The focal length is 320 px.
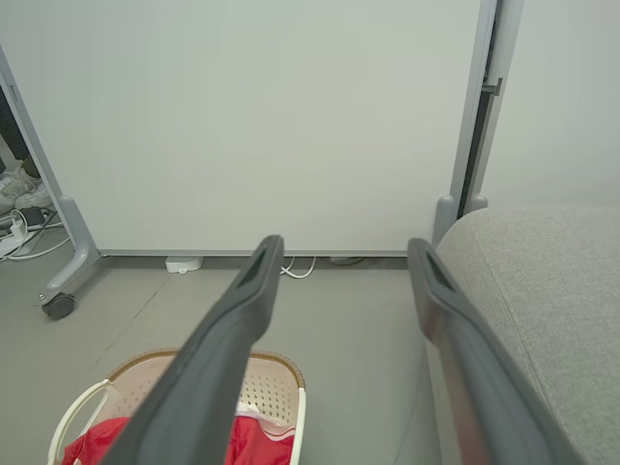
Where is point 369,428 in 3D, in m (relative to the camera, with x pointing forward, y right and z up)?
(0.521, 0.100, -0.332)

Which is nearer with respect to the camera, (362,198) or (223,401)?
(223,401)

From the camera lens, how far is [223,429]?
2.71 inches

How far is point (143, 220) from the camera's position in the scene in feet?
2.80

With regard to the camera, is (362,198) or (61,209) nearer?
(362,198)

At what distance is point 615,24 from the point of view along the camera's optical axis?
48.0 cm

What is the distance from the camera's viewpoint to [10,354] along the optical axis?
729mm

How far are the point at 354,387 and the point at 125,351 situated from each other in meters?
0.49

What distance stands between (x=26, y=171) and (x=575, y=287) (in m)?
1.88

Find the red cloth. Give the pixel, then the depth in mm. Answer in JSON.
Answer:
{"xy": [93, 445], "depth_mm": 423}

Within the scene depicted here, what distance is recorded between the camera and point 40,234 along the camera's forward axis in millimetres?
1184

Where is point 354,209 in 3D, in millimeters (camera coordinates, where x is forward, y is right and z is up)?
(763, 108, 57)

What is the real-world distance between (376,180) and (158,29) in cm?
52.4

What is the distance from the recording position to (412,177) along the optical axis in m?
0.70

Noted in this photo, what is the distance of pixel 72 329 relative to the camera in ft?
2.55

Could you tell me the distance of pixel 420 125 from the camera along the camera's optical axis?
640 mm

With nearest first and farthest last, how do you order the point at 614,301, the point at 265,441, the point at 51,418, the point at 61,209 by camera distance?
the point at 614,301 → the point at 265,441 → the point at 51,418 → the point at 61,209

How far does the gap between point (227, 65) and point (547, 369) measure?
0.69 m
